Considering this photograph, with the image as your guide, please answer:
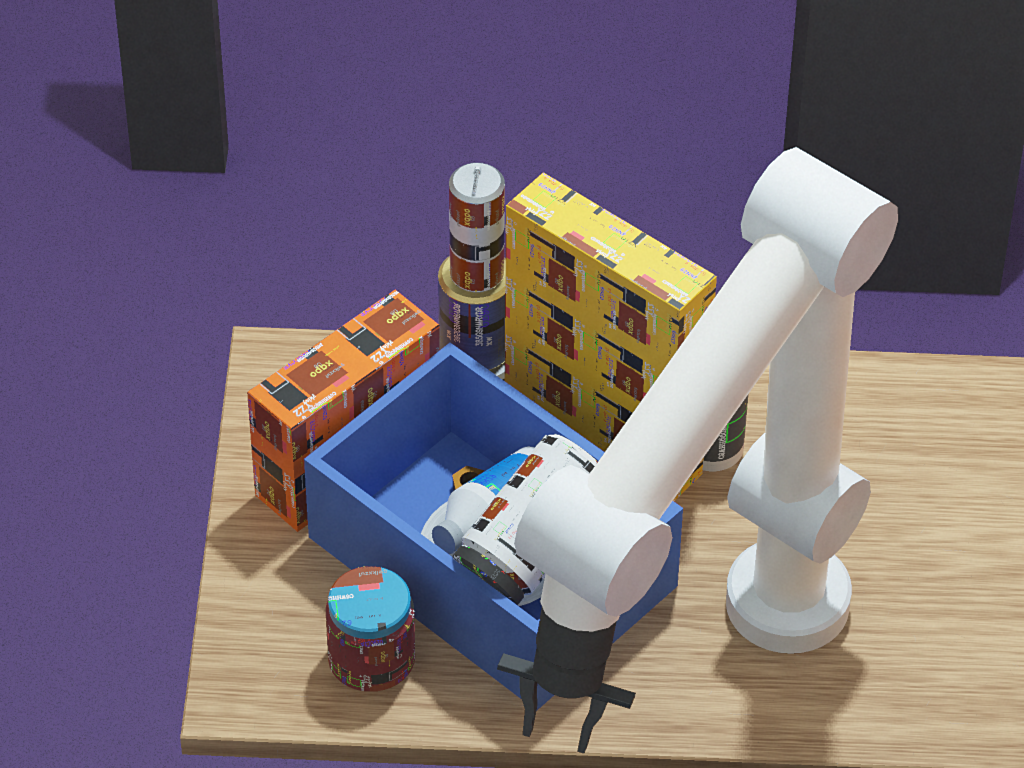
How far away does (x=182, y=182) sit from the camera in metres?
5.00

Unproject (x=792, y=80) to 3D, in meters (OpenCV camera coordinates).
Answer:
(0.375, -0.406, 4.857)

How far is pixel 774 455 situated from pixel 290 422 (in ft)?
1.54

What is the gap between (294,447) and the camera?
135.01 inches

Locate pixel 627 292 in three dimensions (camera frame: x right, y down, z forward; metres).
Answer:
(0.107, -0.085, 3.365)

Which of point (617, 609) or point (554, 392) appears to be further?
point (554, 392)

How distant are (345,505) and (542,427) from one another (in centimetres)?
20.5

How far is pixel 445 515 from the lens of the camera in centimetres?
351.4

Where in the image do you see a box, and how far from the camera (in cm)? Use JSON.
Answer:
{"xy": [592, 309], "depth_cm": 342.1}

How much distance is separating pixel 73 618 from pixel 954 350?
1.22 m

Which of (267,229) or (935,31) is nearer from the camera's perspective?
(935,31)

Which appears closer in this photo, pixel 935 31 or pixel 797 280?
pixel 797 280

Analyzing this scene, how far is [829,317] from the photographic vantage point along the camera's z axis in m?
3.09

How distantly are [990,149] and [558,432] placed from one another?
1.38m

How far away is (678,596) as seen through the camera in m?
3.48

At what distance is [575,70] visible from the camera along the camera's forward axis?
202.63 inches

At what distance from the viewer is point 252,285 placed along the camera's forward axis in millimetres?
4878

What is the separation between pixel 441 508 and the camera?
3514 mm
